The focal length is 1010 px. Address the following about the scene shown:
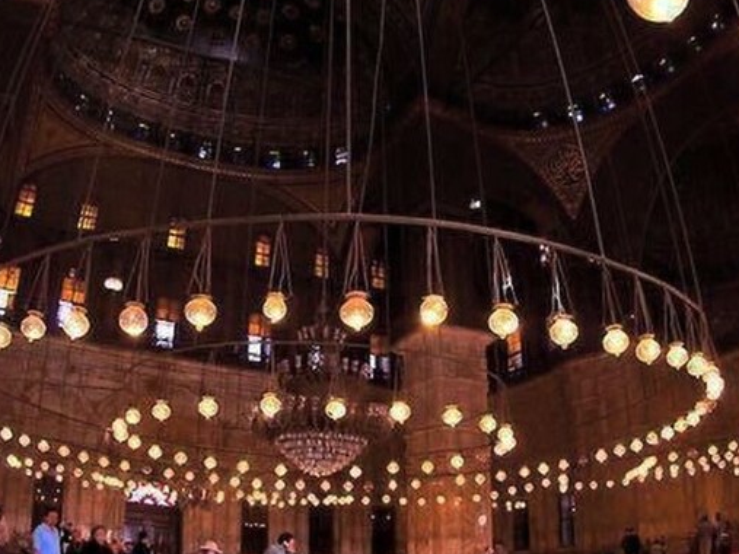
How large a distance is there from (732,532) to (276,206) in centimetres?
1213

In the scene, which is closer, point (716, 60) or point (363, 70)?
point (716, 60)

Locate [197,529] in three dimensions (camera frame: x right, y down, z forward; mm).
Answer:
(-3733, 5483, 21779)

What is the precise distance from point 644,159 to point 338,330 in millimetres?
7493

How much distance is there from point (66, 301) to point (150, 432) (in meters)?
3.36

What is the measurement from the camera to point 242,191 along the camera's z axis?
2377 cm

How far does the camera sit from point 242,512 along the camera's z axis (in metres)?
22.4

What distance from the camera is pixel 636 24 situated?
66.6 ft

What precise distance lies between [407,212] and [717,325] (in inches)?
265

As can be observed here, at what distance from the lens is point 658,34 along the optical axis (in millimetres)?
19754

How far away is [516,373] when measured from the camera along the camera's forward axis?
23769mm

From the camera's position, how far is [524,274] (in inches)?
972

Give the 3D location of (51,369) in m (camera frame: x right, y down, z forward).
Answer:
(-6.55, 1.91, 20.62)

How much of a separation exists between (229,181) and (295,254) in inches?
99.3

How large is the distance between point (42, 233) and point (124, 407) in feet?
13.8

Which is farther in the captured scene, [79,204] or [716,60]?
[79,204]

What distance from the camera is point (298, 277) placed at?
2458 centimetres

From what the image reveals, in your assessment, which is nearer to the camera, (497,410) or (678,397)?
(678,397)

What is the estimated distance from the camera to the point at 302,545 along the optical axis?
75.2 feet

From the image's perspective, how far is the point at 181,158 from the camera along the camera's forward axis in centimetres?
2266

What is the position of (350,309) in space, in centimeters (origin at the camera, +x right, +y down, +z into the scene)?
(-15, 25, 782)

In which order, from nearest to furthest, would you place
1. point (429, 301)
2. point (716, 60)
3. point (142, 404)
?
point (429, 301) → point (716, 60) → point (142, 404)

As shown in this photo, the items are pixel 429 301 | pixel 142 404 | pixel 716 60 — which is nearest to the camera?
pixel 429 301
